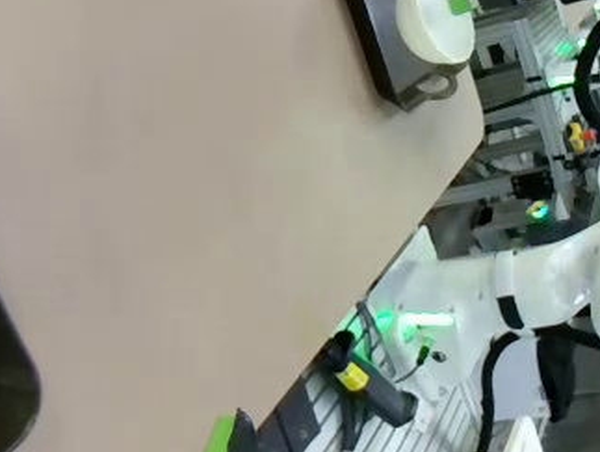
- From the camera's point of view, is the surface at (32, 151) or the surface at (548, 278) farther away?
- the surface at (548, 278)
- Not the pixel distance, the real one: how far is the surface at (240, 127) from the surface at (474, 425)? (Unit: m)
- 0.918 m
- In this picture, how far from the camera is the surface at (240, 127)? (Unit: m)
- 0.605 m
